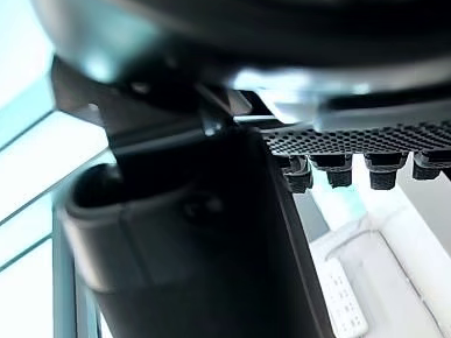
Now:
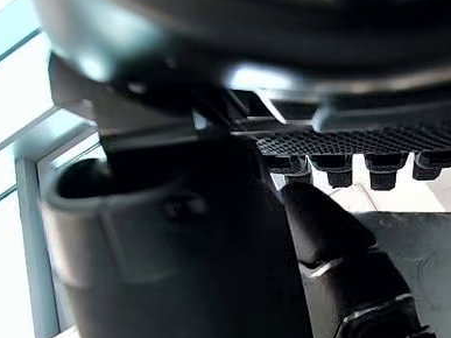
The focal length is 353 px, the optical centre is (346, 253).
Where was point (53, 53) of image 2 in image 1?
on the gripper
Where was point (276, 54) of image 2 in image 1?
on the gripper
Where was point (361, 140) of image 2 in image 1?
on the gripper
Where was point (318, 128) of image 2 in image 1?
on the gripper
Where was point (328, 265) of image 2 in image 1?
moved
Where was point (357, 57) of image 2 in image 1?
on the gripper
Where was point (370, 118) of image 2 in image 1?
on the gripper
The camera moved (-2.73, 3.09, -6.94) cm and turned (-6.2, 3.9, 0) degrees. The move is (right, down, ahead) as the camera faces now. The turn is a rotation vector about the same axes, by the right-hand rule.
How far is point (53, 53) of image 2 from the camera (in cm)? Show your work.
In image 1: it moves with the camera, so can't triangulate
Depth ≈ 5.0 cm
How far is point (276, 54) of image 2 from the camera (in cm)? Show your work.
In image 1: it moves with the camera, so can't triangulate
Depth ≈ 4.5 cm
